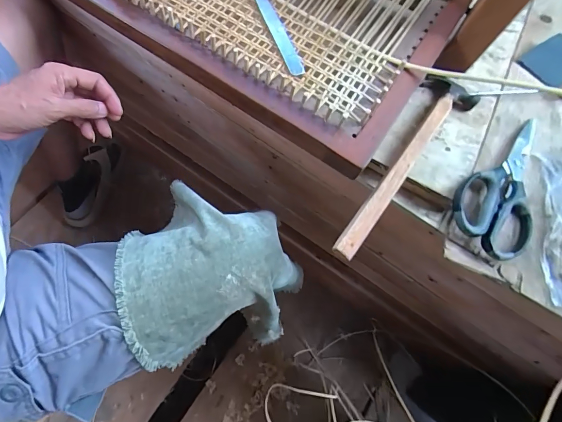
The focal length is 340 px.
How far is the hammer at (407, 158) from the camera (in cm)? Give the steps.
Opposite edges: (449, 80), (332, 252)
Real size across the view ≈ 23.2 cm
Size in pixels = √((449 - 332)² + (252 - 80)²) = 208 px
Distance from the camera = focal length × real size / size in pixels = 340 × 23.2 / 208 = 37.9 cm
